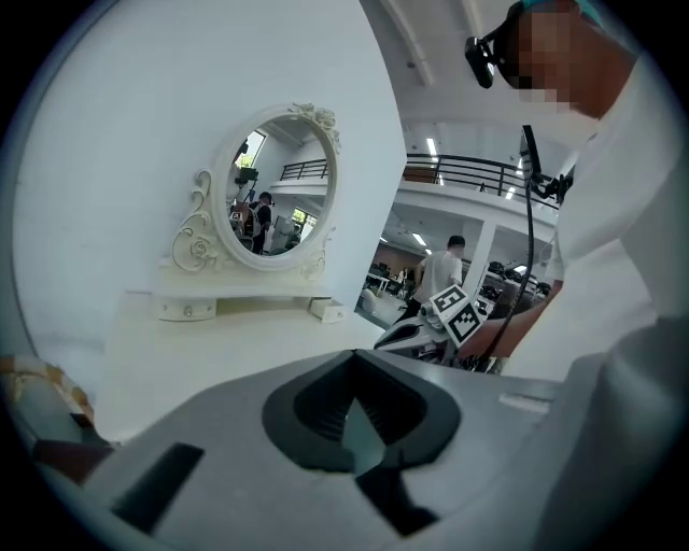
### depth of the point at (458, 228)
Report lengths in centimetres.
333.6 centimetres.

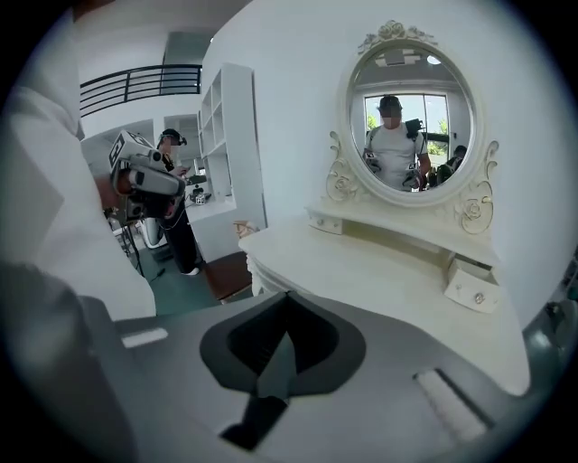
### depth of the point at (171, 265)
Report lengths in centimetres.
154.8 centimetres.

